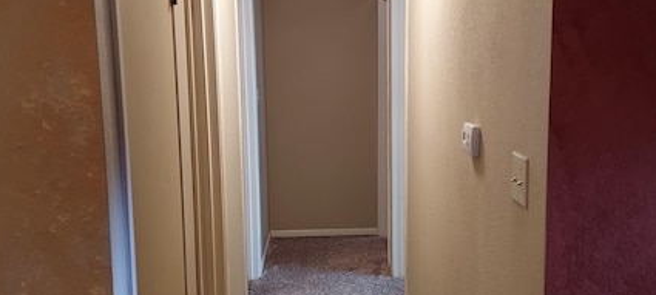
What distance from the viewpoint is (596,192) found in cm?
126

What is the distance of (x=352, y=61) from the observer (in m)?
4.93

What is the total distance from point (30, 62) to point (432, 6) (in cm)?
162

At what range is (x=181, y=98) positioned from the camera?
1952 millimetres

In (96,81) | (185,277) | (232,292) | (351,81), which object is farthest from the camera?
(351,81)

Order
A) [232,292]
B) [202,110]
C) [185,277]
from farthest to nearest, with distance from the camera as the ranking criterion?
[232,292], [202,110], [185,277]

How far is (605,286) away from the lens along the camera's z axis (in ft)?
4.24

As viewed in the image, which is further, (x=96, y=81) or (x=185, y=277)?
(x=185, y=277)

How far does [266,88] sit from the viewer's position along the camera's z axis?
4.95m

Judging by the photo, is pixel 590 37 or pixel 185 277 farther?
pixel 185 277

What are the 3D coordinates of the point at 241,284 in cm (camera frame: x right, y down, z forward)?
(-41, 65, 328)

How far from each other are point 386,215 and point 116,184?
3.89 meters

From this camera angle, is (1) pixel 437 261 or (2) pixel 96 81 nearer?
(2) pixel 96 81

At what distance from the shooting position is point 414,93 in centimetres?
305

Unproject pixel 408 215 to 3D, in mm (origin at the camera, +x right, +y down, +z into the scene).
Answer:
(387, 327, 3350)

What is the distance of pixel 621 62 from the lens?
4.03 ft

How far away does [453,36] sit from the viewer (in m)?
2.09

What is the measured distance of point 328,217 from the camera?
5.20 metres

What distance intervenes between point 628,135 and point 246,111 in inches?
110

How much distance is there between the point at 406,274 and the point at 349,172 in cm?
176

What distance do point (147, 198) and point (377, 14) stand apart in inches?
140

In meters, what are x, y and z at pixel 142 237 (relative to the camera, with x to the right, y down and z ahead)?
(-0.39, 0.19, 1.47)

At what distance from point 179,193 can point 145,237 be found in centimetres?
45
